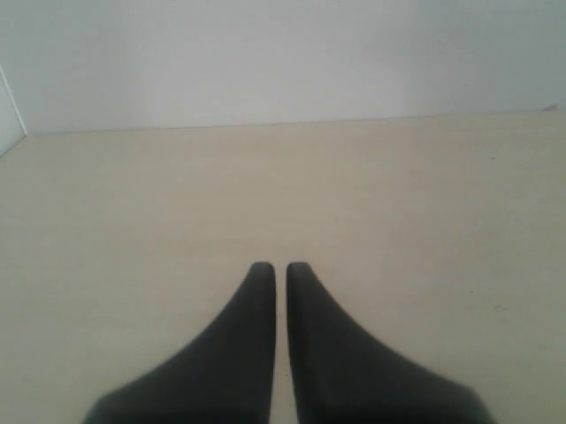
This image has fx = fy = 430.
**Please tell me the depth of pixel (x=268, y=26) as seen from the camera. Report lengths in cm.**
59.2cm, roughly.

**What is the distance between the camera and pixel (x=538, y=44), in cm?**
Close to 60.2cm.

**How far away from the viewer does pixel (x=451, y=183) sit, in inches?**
19.9in.

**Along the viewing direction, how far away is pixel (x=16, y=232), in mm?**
Somewhere near 472mm.

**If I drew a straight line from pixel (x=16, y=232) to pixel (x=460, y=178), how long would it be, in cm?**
Approximately 49.9cm.

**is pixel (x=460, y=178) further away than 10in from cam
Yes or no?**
Yes

